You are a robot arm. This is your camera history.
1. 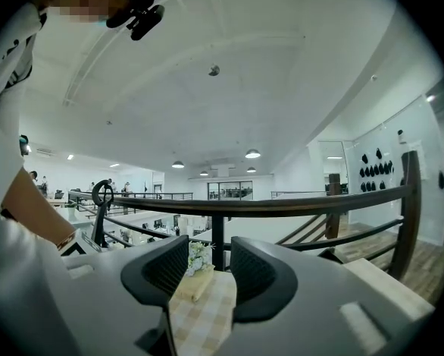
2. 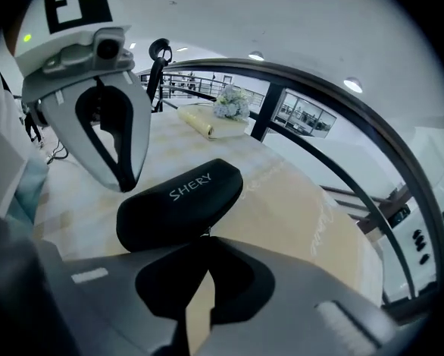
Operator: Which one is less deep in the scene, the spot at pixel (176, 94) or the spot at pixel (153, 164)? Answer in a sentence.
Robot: It looks like the spot at pixel (153, 164) is nearer.
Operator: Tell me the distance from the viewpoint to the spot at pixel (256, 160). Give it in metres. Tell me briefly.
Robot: 0.28 metres from the camera.
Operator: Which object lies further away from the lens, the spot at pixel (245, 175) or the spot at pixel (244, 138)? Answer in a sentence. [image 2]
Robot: The farther one is the spot at pixel (244, 138).
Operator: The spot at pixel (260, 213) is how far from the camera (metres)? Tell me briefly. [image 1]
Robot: Maybe 0.49 metres.
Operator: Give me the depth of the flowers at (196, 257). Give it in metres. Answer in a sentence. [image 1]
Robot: It's 0.35 metres away.
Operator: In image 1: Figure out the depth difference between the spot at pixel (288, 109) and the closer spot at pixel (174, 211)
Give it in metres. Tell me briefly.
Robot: Approximately 1.99 metres.
